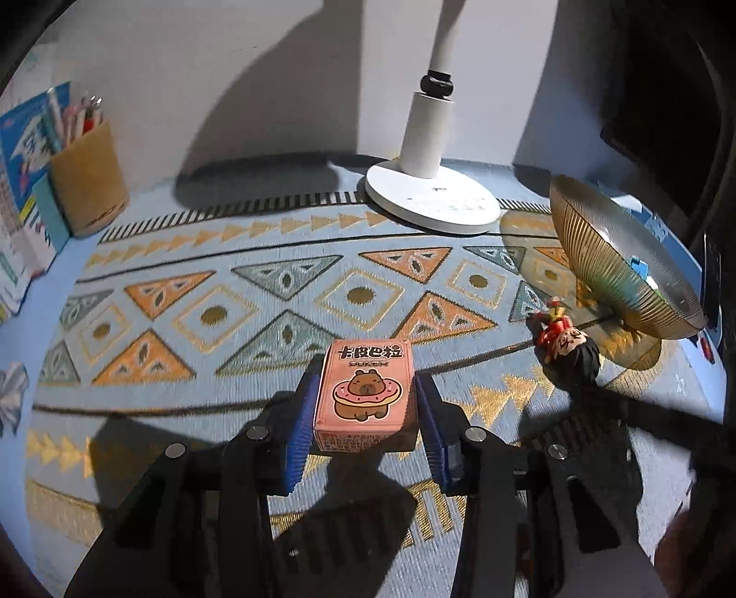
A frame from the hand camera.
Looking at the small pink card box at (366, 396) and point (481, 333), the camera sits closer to the small pink card box at (366, 396).
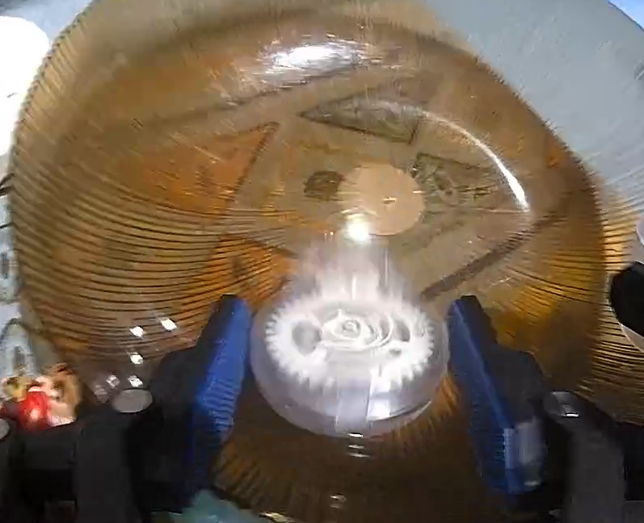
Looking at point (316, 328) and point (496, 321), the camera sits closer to point (316, 328).
